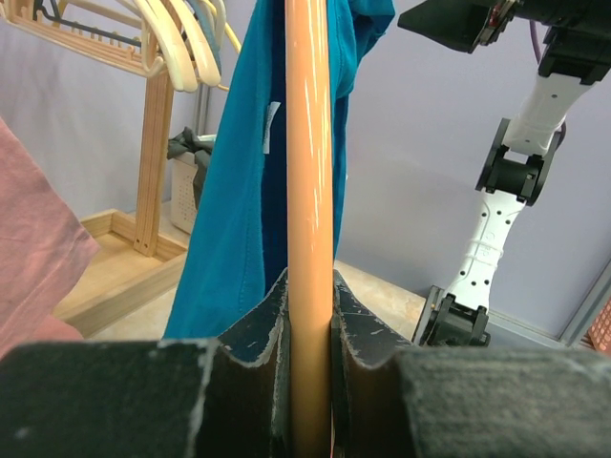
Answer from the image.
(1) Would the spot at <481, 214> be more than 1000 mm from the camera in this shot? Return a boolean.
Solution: false
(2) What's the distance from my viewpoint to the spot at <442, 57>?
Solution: roughly 757 mm
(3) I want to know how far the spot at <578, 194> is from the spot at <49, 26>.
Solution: roughly 919 mm
